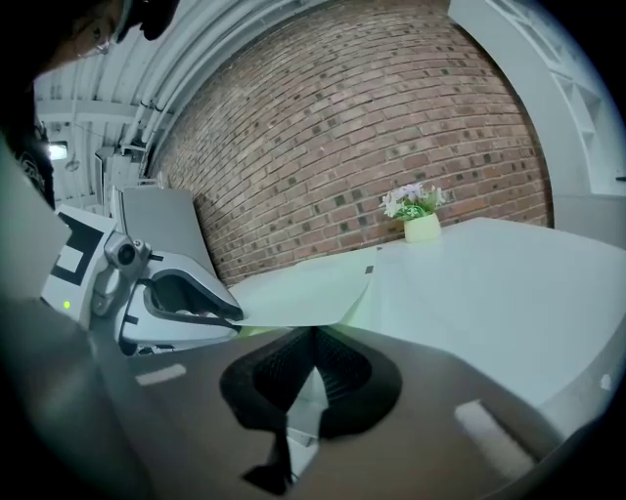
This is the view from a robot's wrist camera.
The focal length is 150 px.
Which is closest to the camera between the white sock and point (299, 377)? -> White sock not found
Let me know the depth of point (188, 199). (Unit: cm) -> 86.9
Locate the flower pot with one point. -> (420, 226)
